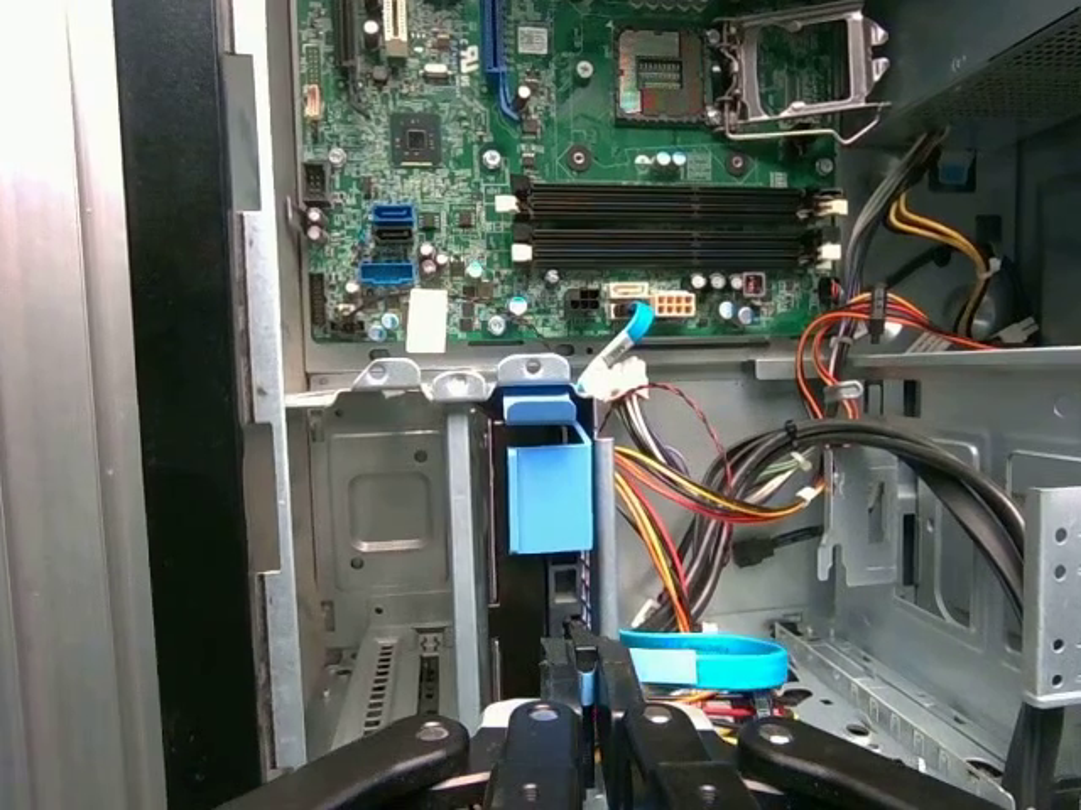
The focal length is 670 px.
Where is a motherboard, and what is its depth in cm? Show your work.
Location: (519, 172)
Edges: (301, 175), (831, 175)
Size in pixels = 831 - 301 = 530 px
True size ≈ 24.1 cm
Depth = focal length × true size / size in pixels = 670 × 24.1 / 530 = 30.5 cm
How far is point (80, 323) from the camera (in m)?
0.291
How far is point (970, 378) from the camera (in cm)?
24.3
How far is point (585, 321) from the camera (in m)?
0.303
